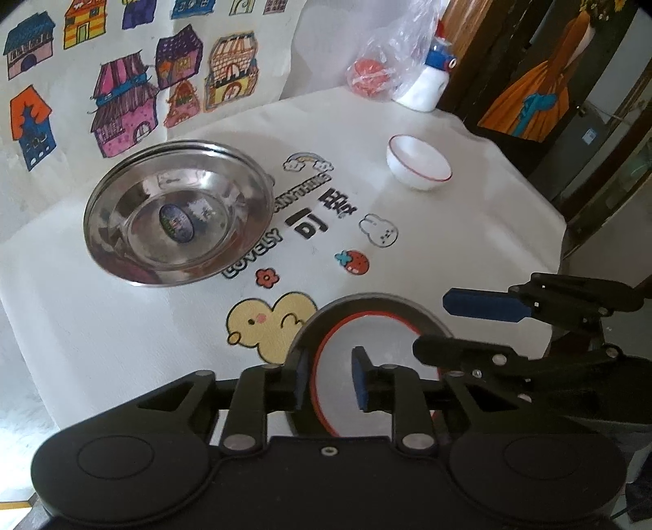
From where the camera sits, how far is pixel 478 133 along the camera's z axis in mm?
872

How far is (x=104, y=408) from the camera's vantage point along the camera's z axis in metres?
0.157

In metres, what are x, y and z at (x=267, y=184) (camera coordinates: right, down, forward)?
(-0.055, -0.086, 0.260)

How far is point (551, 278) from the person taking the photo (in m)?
0.169

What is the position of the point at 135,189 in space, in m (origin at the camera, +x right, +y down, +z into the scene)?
(-0.179, -0.085, 0.232)

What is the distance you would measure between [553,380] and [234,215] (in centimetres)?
25.8

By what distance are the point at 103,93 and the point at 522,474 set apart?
368 mm

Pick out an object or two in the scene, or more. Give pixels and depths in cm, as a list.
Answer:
- grey dish (326, 322): 17.4 cm

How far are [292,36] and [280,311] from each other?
381mm

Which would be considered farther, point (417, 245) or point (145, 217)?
point (417, 245)

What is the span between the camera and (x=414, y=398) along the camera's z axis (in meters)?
0.081

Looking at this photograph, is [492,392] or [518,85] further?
[518,85]

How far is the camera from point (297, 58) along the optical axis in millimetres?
372

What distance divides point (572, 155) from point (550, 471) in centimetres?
218.1

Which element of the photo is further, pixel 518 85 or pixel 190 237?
pixel 518 85

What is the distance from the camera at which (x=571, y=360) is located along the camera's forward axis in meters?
0.103

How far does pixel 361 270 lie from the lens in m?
0.278

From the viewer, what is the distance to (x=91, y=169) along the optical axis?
0.240 m
